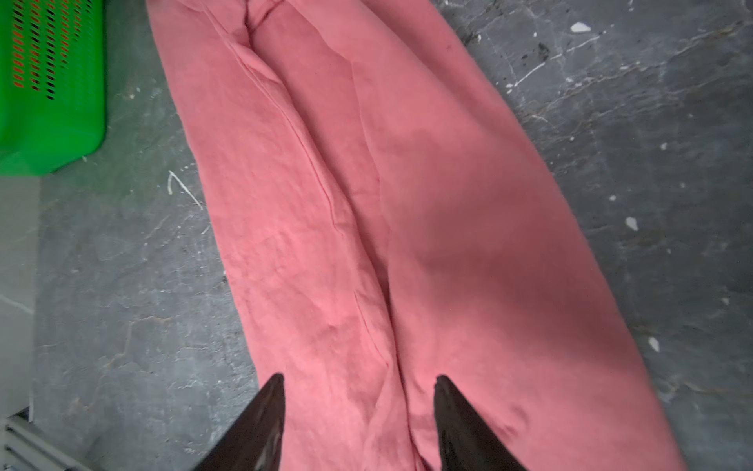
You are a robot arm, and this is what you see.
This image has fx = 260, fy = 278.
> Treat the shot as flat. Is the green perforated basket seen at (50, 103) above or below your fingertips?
above
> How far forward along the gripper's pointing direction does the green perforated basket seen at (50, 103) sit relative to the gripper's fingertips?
26.6 cm
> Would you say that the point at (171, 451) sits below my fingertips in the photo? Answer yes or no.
yes
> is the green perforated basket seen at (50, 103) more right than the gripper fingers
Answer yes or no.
no
